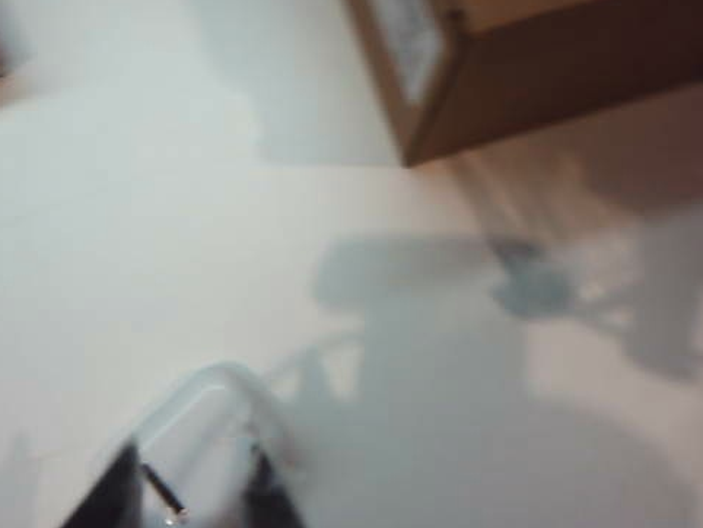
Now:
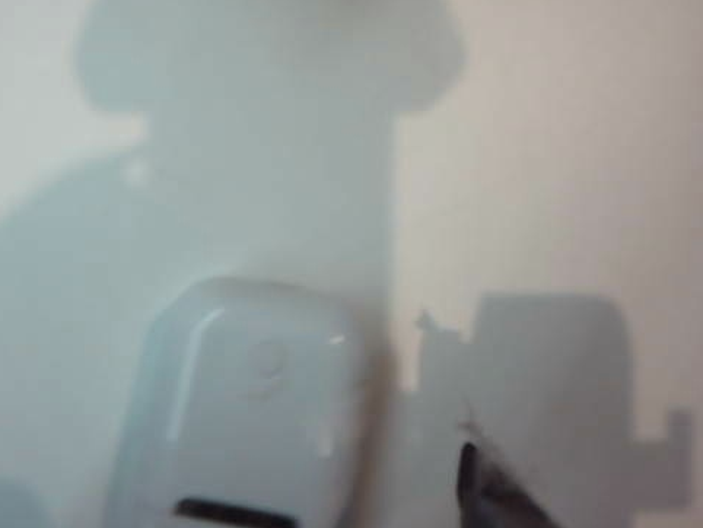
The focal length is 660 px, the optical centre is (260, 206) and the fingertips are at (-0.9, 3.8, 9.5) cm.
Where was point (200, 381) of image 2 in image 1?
[188, 414]
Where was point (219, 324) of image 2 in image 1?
[216, 392]
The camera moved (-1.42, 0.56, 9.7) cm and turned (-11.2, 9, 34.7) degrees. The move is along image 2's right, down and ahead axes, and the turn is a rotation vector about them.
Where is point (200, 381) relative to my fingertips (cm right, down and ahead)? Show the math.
Same point in image 1: (188, 414)
Lens distortion: small
With the camera's turn undone = (188, 414) rotated by (11.2, -9, -34.7) degrees = (184, 322)
Parallax in y = 322 - 381 = -59 px
Pixels from centre = 322 - 206 = 116 px
Depth = (focal length * move down - pixels from centre * move ahead) / parallax = (660 * 0.56 - 116 * 9.7) / (-59) = (369.6 - 1125.2) / (-59) = -755.6 / (-59) = 12.8 cm
Right of the camera = (x - centre x) * depth / focal length = (200 - 260) * 12.8 / 660 = -1.2 cm
Down from the camera = (y - centre y) * depth / focal length = (381 - 206) * 12.8 / 660 = 3.4 cm
From the fingertips = (right, down, depth) - fingertips = (-1.2, 3.4, 12.8) - (-0.9, 3.8, 9.5) = (-0.3, -0.4, 3.3) cm
Would closing now pinch that exact spot? no
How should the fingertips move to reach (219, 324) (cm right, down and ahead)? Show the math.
Same point in image 1: (216, 392)
Lens distortion: small
With the camera's turn undone = (216, 392) rotated by (11.2, -9, -34.7) degrees = (194, 289)
Parallax in y = 289 - 324 = -35 px
Pixels from centre = 289 - 206 = 83 px
Depth = (focal length * move down - pixels from centre * move ahead) / parallax = (660 * 0.56 - 83 * 9.7) / (-35) = (369.6 - 805.1) / (-35) = -435.5 / (-35) = 12.4 cm
Right of the camera = (x - centre x) * depth / focal length = (219 - 260) * 12.4 / 660 = -0.8 cm
Down from the camera = (y - centre y) * depth / focal length = (324 - 206) * 12.4 / 660 = 2.2 cm
From the fingertips = (right, down, depth) - fingertips = (-0.8, 2.2, 12.4) - (-0.9, 3.8, 9.5) = (0.1, -1.6, 2.9) cm
Would closing now pinch that exact spot? no
